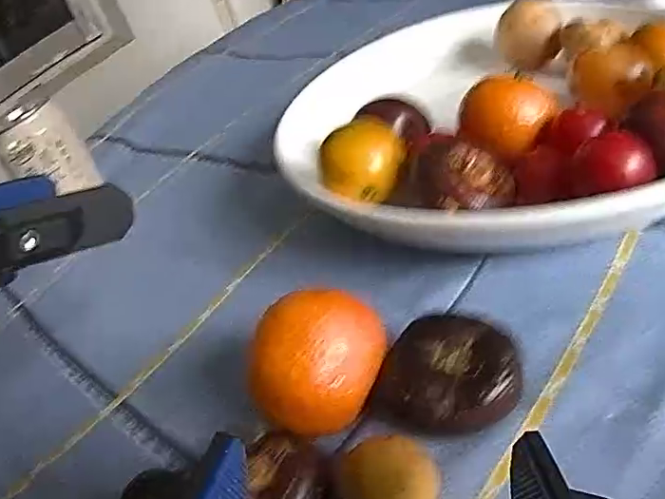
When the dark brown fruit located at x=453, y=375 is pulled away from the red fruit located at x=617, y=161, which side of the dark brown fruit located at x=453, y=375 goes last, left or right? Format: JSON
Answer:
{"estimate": "right"}
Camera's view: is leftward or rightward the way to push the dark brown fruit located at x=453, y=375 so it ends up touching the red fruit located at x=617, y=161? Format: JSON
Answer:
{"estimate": "rightward"}
